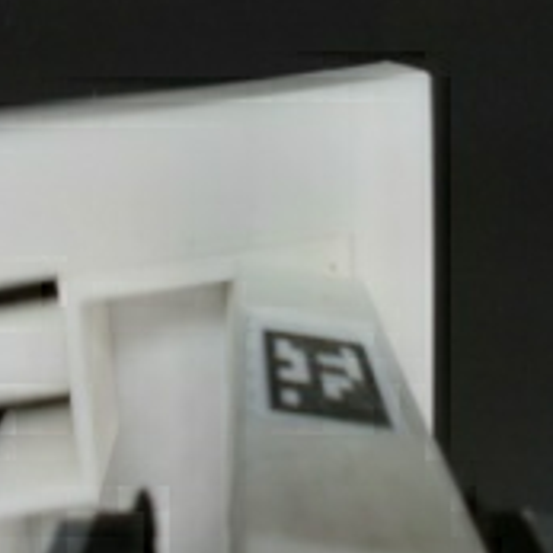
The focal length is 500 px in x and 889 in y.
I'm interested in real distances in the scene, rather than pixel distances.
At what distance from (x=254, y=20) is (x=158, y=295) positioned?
0.175 feet

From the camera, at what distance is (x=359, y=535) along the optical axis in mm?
71

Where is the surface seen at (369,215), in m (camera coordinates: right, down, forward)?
(0.023, -0.008, 0.123)

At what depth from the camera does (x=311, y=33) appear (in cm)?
14.3

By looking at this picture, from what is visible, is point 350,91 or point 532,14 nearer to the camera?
point 350,91

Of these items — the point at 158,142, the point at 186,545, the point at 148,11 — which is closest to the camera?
the point at 158,142

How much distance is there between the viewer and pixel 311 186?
0.397 ft

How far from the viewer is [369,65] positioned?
5.65 inches

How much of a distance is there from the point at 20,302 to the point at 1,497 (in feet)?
0.10

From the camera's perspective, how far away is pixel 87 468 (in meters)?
0.13

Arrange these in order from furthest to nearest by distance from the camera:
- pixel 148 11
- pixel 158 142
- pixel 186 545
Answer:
pixel 186 545 → pixel 148 11 → pixel 158 142

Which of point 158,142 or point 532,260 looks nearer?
point 158,142

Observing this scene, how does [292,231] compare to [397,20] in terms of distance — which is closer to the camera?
[292,231]

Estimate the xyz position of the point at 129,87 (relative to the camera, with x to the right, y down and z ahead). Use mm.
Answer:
(-41, -30, 142)

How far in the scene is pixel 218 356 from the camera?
15.6 centimetres

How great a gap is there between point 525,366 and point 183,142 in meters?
0.12

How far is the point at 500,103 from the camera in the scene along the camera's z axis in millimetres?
150

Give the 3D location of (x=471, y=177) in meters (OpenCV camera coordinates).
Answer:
(0.059, -0.017, 0.153)

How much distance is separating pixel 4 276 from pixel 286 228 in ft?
0.22

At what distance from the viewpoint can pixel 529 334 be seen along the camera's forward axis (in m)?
0.16

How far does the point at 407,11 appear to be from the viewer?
0.473ft

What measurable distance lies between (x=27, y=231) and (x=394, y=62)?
0.10 metres

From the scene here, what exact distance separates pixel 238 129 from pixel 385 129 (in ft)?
0.11
